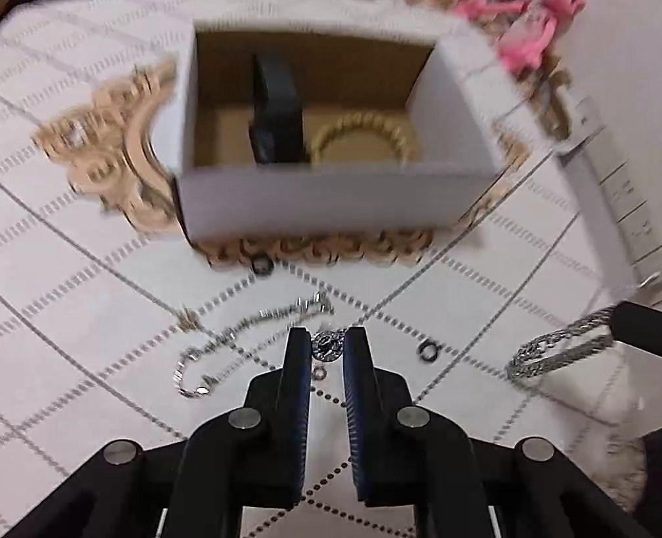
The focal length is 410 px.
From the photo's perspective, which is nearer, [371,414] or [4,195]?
[371,414]

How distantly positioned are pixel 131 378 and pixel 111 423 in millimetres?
28

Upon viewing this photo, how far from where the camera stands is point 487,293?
265 mm

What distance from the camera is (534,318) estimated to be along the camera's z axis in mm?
266

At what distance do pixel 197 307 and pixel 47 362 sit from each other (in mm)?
97

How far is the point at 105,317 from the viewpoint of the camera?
8.03 inches

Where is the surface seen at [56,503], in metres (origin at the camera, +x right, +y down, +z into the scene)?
(-0.048, 0.043, 0.051)

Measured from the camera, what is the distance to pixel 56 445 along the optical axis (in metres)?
0.17

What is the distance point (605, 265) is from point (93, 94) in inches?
35.14

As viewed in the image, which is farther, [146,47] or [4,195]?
[146,47]

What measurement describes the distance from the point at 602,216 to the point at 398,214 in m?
0.69

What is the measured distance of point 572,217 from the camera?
1.040 ft

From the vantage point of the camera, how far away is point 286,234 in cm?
24.5

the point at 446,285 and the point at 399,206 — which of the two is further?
the point at 446,285

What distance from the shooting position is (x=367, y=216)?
0.786ft

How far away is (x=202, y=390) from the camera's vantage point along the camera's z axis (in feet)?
0.67

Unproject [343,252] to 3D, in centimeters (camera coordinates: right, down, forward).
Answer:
(0.8, -1.0, 25.4)

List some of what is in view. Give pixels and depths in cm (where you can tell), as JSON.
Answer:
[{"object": "thin silver necklace", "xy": [229, 335]}, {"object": "open white cardboard box", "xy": [321, 201], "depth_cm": 21.5}, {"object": "gold beaded bracelet", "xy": [364, 135]}, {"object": "black band", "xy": [278, 115]}]
